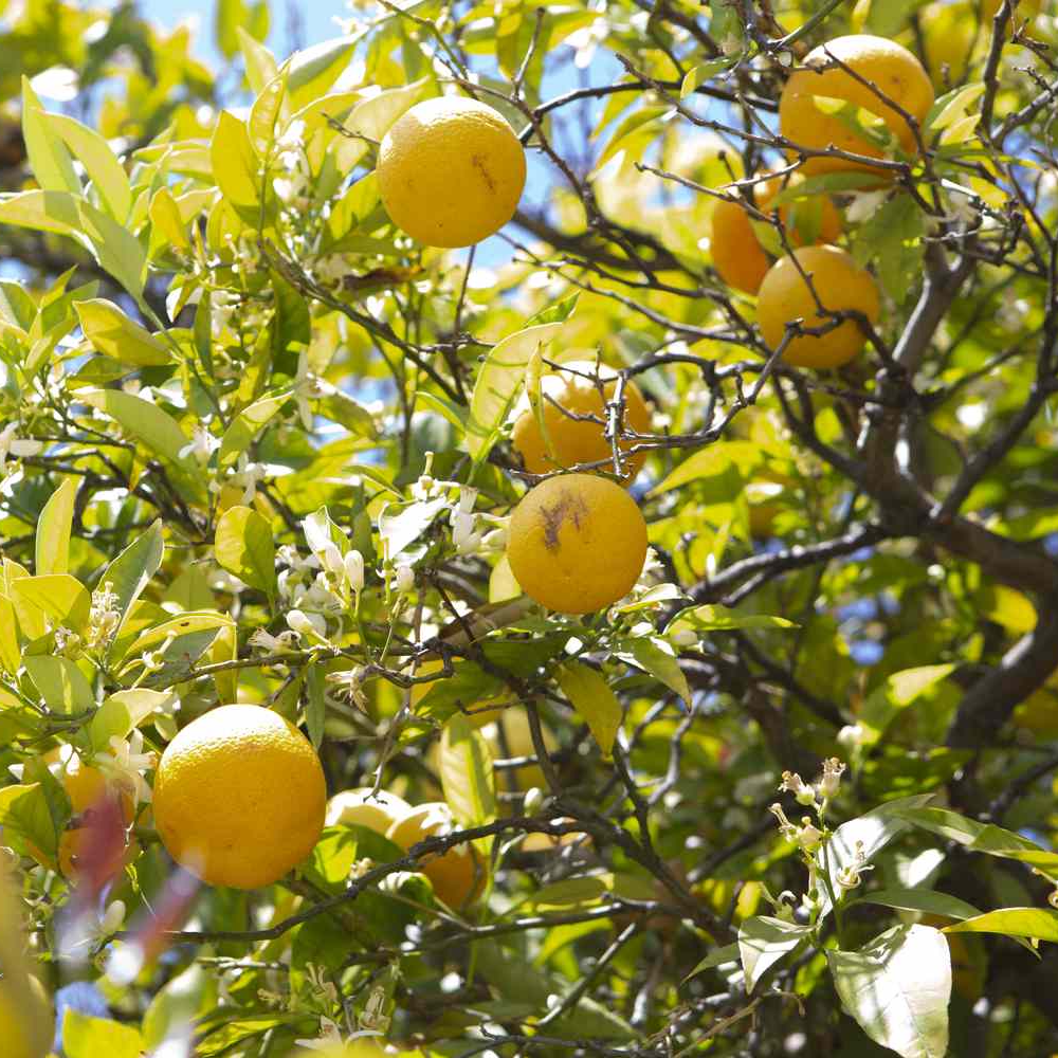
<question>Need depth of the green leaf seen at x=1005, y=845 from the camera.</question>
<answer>about 87.4 centimetres</answer>
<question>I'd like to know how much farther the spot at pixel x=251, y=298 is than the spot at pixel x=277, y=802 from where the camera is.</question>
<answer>about 24.0 centimetres</answer>
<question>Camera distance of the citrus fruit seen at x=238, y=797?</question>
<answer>about 83.6 centimetres</answer>
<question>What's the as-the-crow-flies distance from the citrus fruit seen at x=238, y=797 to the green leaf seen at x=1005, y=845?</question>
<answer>about 31.8 centimetres</answer>
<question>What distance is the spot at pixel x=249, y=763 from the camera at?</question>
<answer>about 84.0 centimetres</answer>
